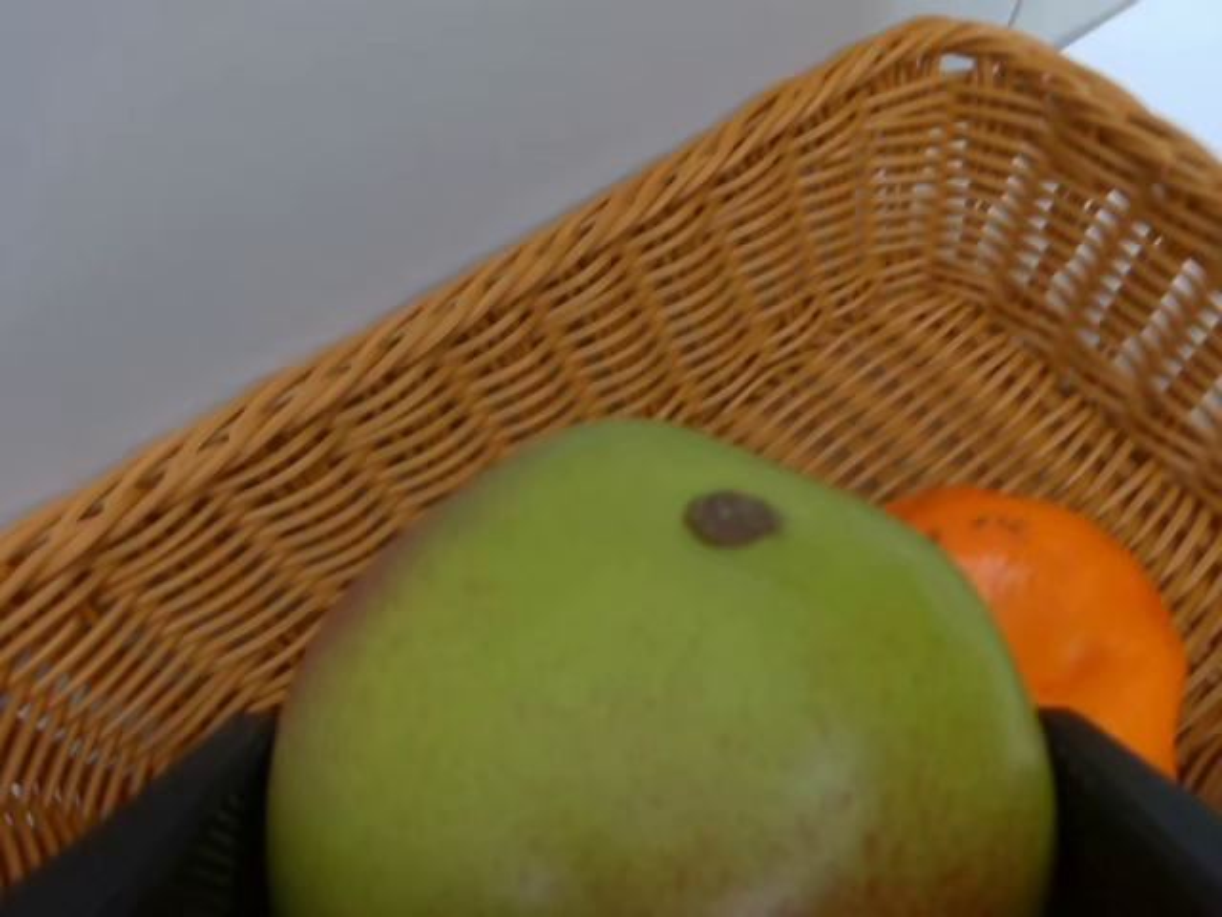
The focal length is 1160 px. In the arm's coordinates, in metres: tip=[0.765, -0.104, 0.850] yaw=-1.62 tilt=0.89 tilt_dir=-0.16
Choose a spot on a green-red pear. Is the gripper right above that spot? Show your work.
Green-red pear: pixel (659, 709)
Going straight down, the gripper lands at: (656, 748)
Offset right in the picture ≈ -0.007 m
Offset up in the picture ≈ -0.006 m (measured parallel to the ground, though from here the point appears above the landing spot)
Picture right, in the arm's axes = (cos(yaw), sin(yaw)) = (cos(-1.62), sin(-1.62)) = (-0.049, -0.999)
Picture up, in the arm's axes = (-sin(yaw), cos(yaw)) = (0.999, -0.049)
Move = offset right * picture right + offset up * picture up = -0.007 * (-0.049, -0.999) + (-0.006) * (0.999, -0.049) = (-0.006, 0.007) m
Goal = tip + move = (0.765, -0.104) + (-0.006, 0.007) = (0.759, -0.097) m
Distance to move = sqrt((-0.006)^2 + 0.007^2) = 0.009 m
Lined up (within 0.02 m)? 0.009 < 0.02, so yes
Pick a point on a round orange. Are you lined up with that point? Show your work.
Round orange: pixel (1060, 602)
Going straight down, the gripper lands at: (656, 748)
Offset right in the picture ≈ 0.078 m
Offset up in the picture ≈ 0.040 m
Picture right, in the arm's axes = (cos(yaw), sin(yaw)) = (cos(-1.62), sin(-1.62)) = (-0.049, -0.999)
Picture up, in the arm's axes = (-sin(yaw), cos(yaw)) = (0.999, -0.049)
Move = offset right * picture right + offset up * picture up = 0.078 * (-0.049, -0.999) + 0.040 * (0.999, -0.049) = (0.036, -0.080) m
Goal = tip + move = (0.765, -0.104) + (0.036, -0.080) = (0.801, -0.184) m
Distance to move = sqrt(0.036^2 + (-0.080)^2) = 0.088 m
Lined up (within 0.02 m)? 0.088 >= 0.02, so no
